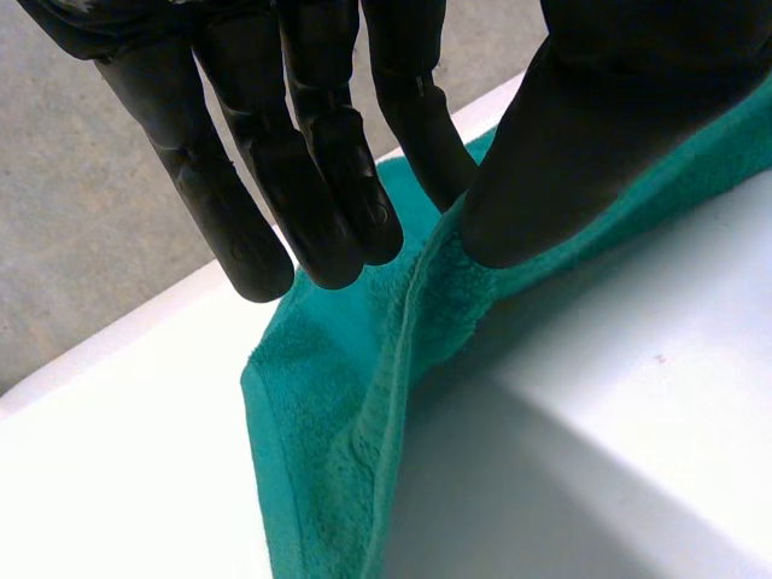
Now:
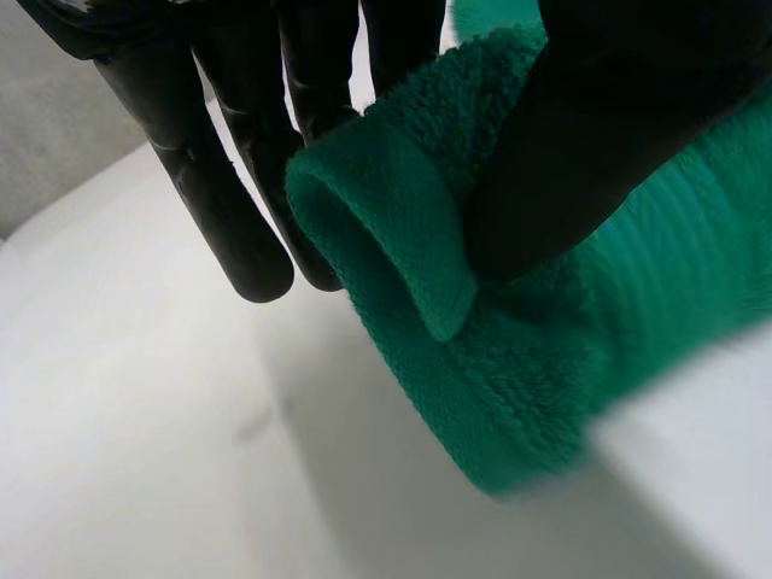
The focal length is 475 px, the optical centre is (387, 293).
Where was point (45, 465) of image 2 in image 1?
out of view
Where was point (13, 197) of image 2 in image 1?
[13, 358]
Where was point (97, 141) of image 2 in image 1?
[98, 303]
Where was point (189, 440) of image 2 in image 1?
out of view
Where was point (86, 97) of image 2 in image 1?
[92, 264]
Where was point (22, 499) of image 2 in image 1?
out of view
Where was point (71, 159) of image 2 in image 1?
[72, 320]
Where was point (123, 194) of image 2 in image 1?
[105, 359]
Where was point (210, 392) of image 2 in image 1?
out of view
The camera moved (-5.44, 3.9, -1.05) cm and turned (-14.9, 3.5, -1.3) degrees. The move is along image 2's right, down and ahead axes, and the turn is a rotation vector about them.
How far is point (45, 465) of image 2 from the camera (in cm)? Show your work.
In image 1: out of view, so can't triangulate
Estimated depth ≈ 23.1 cm
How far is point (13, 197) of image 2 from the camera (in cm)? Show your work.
In image 1: (13, 358)
Lens distortion: small
Without the rotation = (13, 358) rotated by (14.9, -3.5, 1.3) degrees = (-37, 225)
Shift in x = -37 − 13 = -50 px
Pixels from centre = -37 − 387 = -424 px
Depth = (focal length × move right − pixels from centre × move ahead) ÷ shift = (475 × (-5.44) − (-424) × (-1.05)) ÷ (-50) = (-2584 − 445.2) ÷ (-50) = -3029.2 ÷ (-50) = 60.6 cm
